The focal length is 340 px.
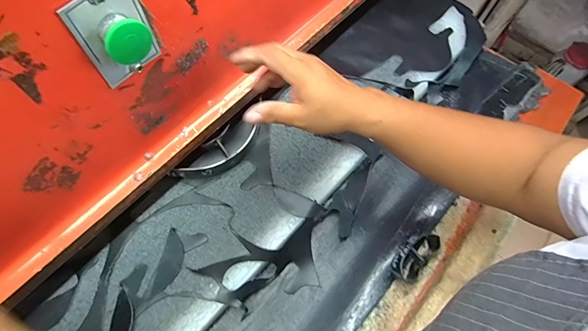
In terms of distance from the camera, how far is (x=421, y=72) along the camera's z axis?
596 millimetres

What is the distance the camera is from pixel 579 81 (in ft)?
5.856

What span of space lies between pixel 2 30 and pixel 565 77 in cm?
224.6

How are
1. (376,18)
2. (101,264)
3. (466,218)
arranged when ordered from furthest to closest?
(376,18)
(466,218)
(101,264)

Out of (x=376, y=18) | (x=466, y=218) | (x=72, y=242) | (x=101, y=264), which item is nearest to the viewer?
(x=72, y=242)

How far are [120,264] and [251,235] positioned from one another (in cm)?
17.3

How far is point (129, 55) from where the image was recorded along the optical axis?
0.945ft

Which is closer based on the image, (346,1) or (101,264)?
(101,264)

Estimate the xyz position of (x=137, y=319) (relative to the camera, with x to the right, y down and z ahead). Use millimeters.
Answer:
(-193, 189, 418)

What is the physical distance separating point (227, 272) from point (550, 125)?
56.3 cm

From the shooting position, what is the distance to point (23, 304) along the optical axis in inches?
16.47

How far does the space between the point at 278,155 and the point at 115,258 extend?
0.263m

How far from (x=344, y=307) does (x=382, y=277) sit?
6.6 centimetres

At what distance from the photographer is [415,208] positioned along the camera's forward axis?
1.684ft

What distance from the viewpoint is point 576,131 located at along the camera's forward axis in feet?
5.569

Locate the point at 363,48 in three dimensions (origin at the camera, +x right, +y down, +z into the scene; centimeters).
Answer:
(12.5, -21.1, 61.4)

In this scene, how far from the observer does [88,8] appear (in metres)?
0.262

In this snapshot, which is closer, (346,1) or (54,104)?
(54,104)

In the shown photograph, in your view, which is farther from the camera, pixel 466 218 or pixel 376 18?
pixel 376 18

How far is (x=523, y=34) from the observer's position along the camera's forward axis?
185.7cm

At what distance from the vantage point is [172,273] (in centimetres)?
44.2

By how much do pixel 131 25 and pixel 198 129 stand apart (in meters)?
0.191

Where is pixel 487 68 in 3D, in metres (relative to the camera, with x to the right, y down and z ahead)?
(0.366, -0.184, 0.643)
